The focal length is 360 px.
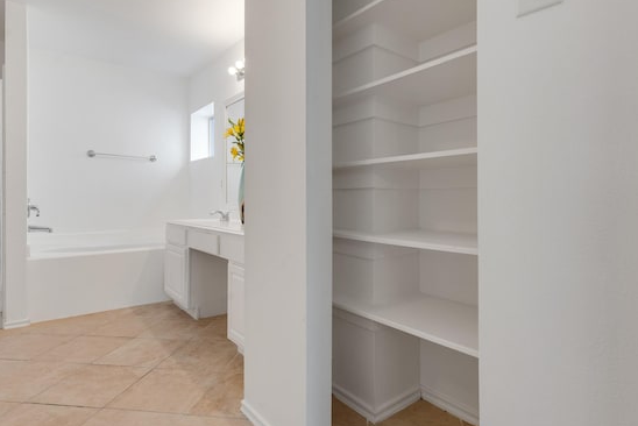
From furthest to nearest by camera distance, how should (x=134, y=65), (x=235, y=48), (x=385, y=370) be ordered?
(x=134, y=65), (x=235, y=48), (x=385, y=370)

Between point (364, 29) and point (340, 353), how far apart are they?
1.44 metres

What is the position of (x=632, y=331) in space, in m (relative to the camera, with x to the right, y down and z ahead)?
(0.58, 0.22, 0.66)

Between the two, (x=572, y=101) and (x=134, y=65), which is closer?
(x=572, y=101)

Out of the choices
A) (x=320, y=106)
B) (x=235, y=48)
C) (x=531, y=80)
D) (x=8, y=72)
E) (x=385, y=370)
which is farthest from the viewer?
(x=235, y=48)

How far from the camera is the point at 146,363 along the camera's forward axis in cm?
210

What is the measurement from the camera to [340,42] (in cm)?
162

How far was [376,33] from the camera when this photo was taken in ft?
4.76

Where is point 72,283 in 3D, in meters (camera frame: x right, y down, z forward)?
(-1.95, 0.55, 2.93)

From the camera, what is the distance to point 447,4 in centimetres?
127

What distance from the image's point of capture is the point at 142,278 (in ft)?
10.6

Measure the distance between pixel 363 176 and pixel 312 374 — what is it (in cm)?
79

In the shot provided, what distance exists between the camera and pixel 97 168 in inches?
150

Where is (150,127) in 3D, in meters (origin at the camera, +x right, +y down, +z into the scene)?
(-1.87, -0.96, 4.06)

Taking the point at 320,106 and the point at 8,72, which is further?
the point at 8,72

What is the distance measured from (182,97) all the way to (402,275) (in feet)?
12.0

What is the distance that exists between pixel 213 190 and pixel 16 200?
61.6 inches

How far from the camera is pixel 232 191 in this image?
3.46 meters

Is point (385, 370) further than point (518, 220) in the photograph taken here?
Yes

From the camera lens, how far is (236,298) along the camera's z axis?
2.01m

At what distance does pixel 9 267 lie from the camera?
2.70 metres

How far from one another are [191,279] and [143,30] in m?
2.14

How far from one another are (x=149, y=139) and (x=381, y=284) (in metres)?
3.51
